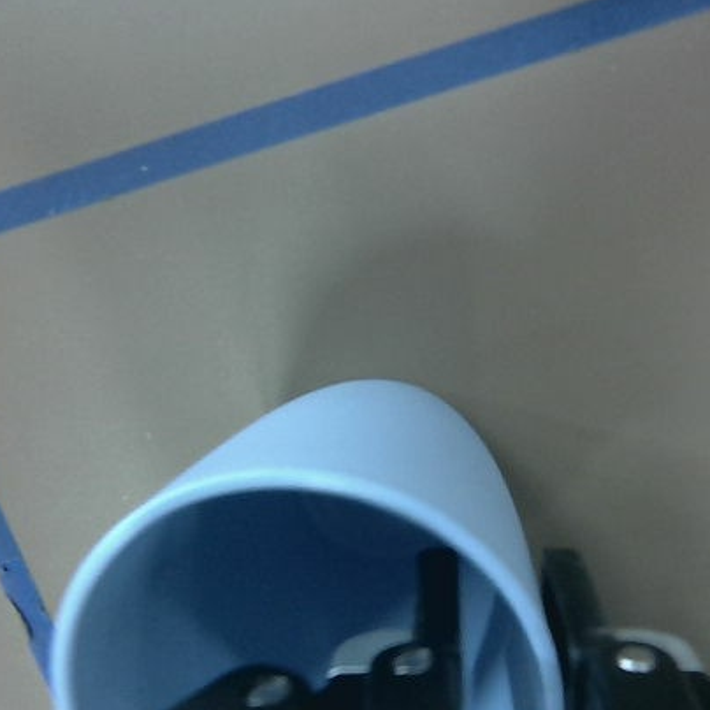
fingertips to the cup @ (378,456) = 2 in
